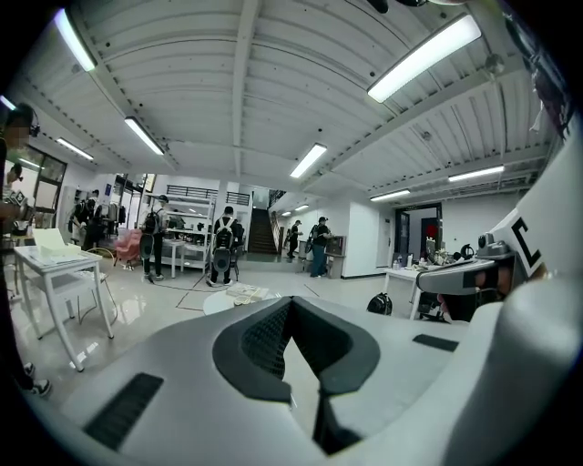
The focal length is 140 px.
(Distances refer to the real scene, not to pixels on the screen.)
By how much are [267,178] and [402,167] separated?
3.688m

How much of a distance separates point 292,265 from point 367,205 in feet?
10.636

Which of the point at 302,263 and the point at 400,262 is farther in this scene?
the point at 302,263

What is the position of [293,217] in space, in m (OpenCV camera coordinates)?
(0.207, -0.576, 6.017)

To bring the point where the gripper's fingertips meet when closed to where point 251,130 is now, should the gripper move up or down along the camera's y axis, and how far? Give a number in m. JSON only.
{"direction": "up", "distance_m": 1.838}

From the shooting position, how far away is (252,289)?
0.960 meters

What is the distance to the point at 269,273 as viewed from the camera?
3.876 metres

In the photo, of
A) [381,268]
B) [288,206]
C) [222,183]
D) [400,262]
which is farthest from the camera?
[288,206]

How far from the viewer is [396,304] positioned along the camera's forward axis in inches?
81.46

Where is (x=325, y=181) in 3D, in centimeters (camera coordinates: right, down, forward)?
(109.0, -147.8, 388.1)

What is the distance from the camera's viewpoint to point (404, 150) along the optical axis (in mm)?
1918

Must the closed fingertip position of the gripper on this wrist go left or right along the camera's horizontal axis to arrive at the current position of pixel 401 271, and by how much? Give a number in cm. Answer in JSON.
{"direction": "right", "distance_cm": 168.4}

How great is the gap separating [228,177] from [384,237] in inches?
228.33

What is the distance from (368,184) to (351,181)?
1.966 ft

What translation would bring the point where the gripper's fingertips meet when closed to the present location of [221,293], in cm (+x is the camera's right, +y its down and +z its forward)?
(-49.5, 40.2, 77.6)

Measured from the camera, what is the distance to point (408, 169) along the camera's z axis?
2.452 meters

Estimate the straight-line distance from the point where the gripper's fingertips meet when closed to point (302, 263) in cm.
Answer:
451.6

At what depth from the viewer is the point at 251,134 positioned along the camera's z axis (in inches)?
85.15

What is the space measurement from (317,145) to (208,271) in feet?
12.185

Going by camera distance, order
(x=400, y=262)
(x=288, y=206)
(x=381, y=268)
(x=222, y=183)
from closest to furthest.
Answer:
(x=400, y=262) → (x=222, y=183) → (x=381, y=268) → (x=288, y=206)

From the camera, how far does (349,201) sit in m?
4.015

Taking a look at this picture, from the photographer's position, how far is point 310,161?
2.228 m

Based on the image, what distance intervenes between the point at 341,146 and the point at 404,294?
3.584m

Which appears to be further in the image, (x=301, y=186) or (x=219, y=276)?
(x=301, y=186)

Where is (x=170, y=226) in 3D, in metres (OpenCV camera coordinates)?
(-3.022, -0.122, 2.868)

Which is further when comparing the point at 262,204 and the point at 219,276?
the point at 262,204

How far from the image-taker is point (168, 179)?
5837 millimetres
